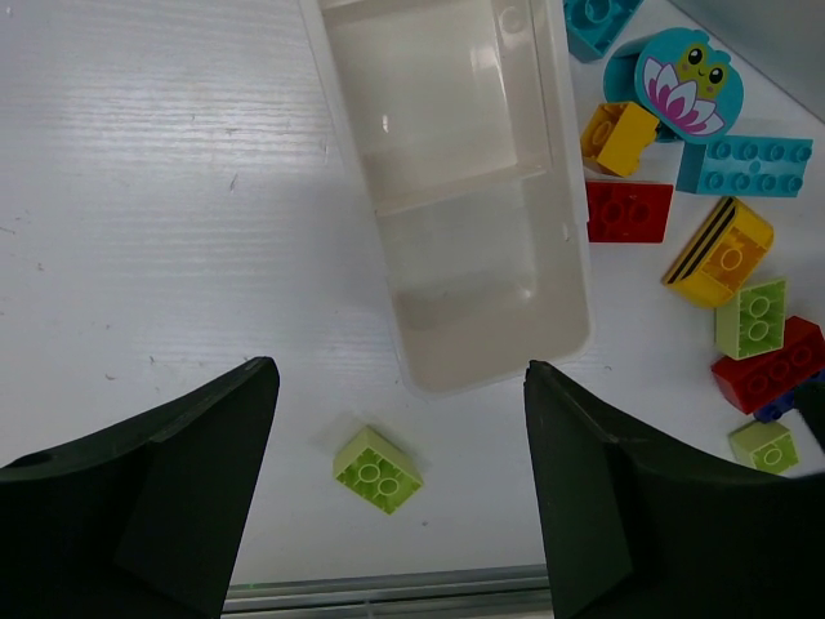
With respect to the fingers, the white tray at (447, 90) is located on the right.
Looking down the gripper's axis, the fingertips are behind the red lego at (628, 212) by thirteen centimetres.
Distance from the claw tips to the cyan lego at (737, 164) is estimated at twenty-four centimetres.
In the photo, the red lego at (628, 212) is found to the right of the gripper.
